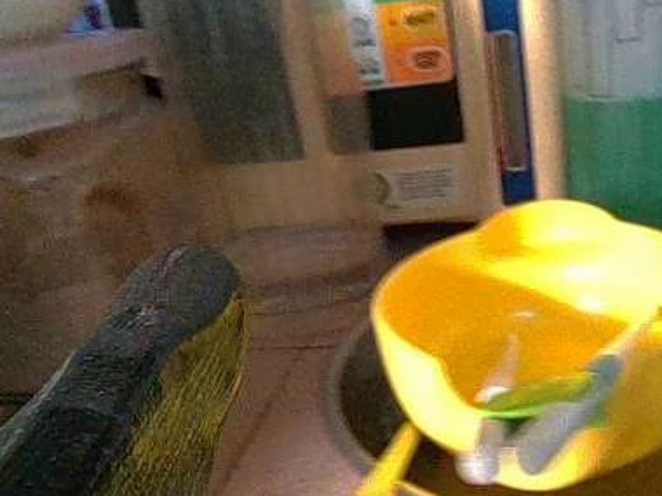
[INFO] farther from lens, the point at <351, 94> or the point at <37, 136>: the point at <351, 94>
[INFO] distance the point at <37, 136> to the point at <351, 94>: 138mm
[INFO] dist the point at <253, 253> to the point at <110, 239>: 71mm
[INFO] d(the point at <89, 305>, the point at <495, 310>): 161mm
[INFO] the point at <89, 305> camera range: 291mm
[INFO] more distant of the point at <253, 253> / the point at <495, 310>: the point at <253, 253>
[INFO] range to the point at <110, 239>: 290mm
